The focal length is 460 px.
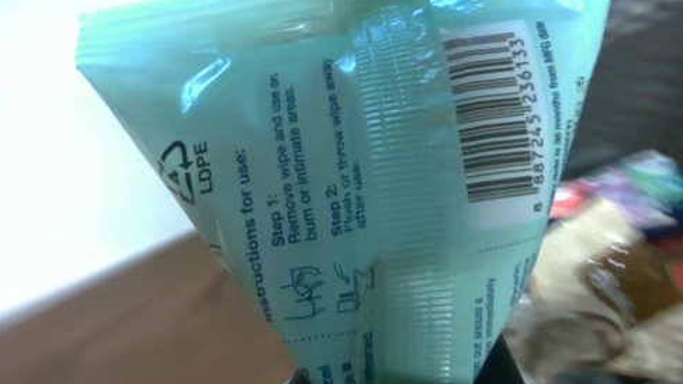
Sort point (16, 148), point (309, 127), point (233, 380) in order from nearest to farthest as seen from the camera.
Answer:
1. point (309, 127)
2. point (16, 148)
3. point (233, 380)

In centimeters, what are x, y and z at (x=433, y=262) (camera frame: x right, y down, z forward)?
(1.4, 1.1, 6.8)

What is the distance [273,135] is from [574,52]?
50mm

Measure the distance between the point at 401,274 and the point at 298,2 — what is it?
0.045 m

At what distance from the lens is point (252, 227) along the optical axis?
6.8 cm

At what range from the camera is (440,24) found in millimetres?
69

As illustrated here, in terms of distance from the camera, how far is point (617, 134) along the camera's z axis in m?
0.467

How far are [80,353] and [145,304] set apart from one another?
0.091 m

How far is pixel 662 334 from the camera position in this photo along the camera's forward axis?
1.216 feet

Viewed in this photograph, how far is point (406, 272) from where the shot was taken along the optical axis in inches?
2.70

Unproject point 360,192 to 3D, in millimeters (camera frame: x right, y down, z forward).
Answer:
(3, 0, 67)

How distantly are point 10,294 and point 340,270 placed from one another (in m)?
0.660

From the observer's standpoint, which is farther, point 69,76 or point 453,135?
point 69,76

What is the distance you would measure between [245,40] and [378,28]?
0.81 inches

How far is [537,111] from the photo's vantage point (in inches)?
2.70

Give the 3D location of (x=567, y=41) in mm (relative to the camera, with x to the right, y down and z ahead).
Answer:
(37, -25, 72)

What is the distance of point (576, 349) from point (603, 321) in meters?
0.035

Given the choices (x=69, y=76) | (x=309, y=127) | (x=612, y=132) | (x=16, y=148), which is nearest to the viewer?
(x=309, y=127)

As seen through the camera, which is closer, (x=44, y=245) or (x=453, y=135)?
(x=453, y=135)

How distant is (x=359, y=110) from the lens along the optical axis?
0.066m

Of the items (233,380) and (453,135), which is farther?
(233,380)

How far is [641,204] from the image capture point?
42.6 cm

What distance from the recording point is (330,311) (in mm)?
70
